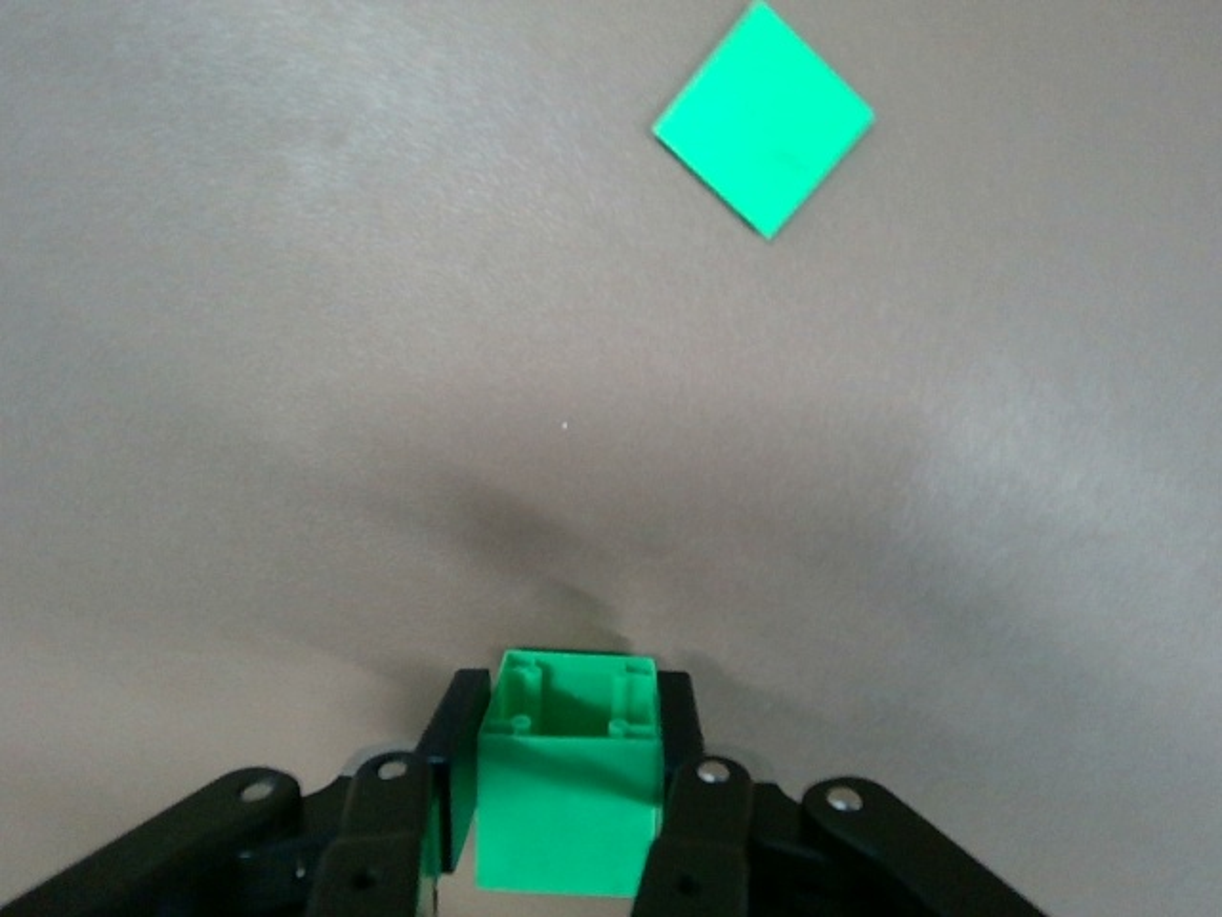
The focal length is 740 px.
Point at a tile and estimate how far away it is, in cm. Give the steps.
Position in the image: (764, 119)
Opposite edges: (707, 184), (818, 57)
Span in pixels = sqrt((818 - 707)**2 + (184 - 57)**2) = 169 px
Real span ~ 3.2 cm
Distance from the camera = focal length * real span / span in pixels = 740 * 3.2 / 169 = 14.0 cm
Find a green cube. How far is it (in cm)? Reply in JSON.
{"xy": [568, 772], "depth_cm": 12.9}
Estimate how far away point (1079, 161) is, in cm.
14.8
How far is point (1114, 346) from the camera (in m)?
0.15
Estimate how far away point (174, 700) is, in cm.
16.8
